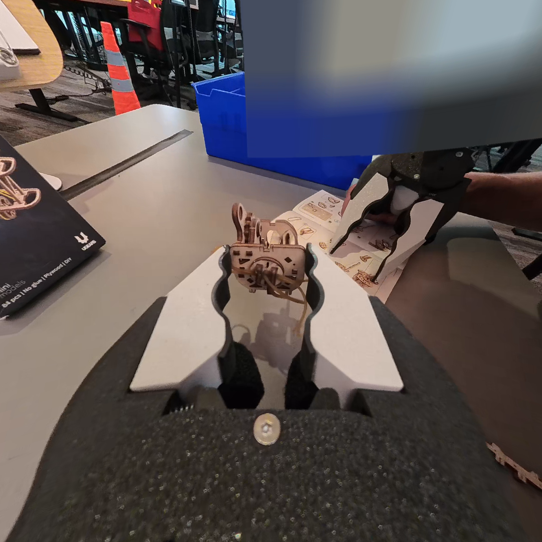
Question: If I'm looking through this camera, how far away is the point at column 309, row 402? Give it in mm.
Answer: 161

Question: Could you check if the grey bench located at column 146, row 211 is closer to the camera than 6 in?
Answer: No

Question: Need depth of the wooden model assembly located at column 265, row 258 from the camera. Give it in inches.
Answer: 5.2

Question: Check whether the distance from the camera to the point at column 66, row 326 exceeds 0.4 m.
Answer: No

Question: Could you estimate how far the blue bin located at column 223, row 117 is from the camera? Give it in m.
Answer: 0.360

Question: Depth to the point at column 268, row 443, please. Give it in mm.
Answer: 48

